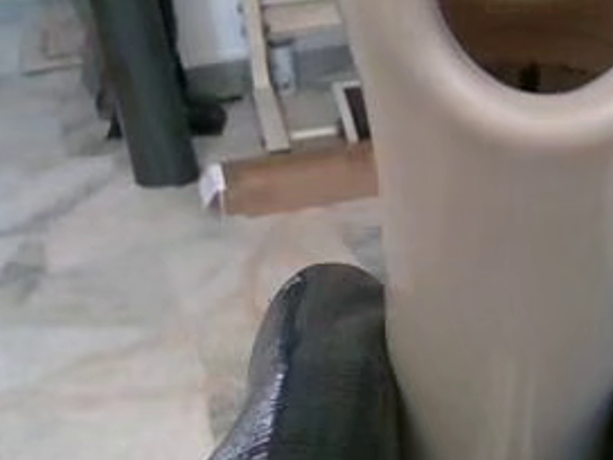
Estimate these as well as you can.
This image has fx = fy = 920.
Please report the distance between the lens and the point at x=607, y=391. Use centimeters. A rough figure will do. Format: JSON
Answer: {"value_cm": 8}
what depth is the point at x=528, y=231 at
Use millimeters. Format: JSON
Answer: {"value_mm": 62}
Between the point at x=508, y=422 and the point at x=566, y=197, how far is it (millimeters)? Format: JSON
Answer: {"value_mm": 22}
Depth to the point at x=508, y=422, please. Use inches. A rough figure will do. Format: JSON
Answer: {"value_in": 3}
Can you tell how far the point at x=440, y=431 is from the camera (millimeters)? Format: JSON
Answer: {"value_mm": 76}
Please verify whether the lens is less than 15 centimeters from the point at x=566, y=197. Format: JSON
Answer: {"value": true}
